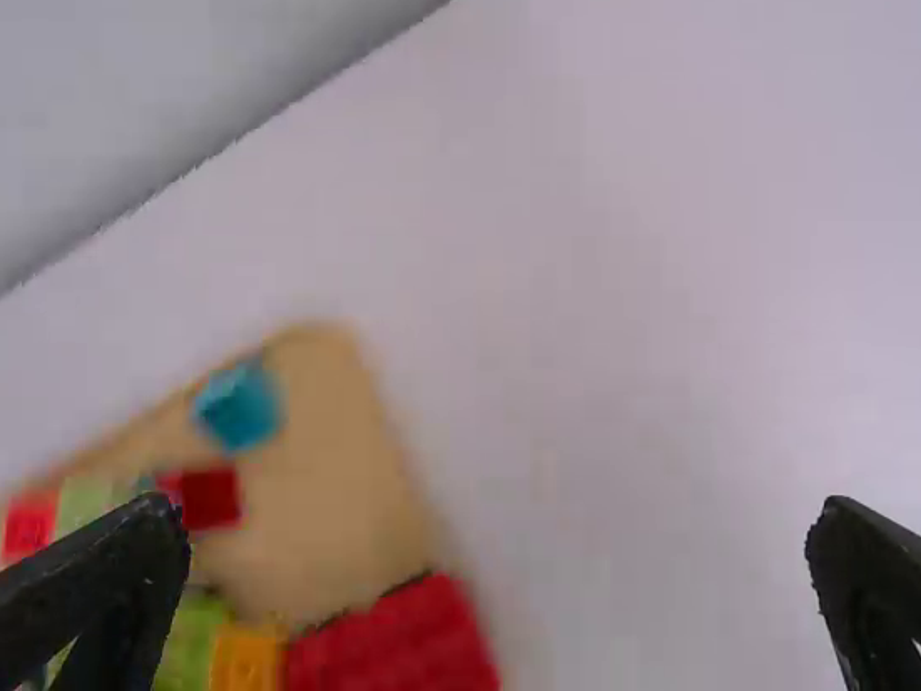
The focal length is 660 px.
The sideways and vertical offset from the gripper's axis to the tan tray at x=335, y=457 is 7.8 cm to the left and 14.3 cm down.
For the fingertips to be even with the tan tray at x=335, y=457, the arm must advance 18.7 cm.
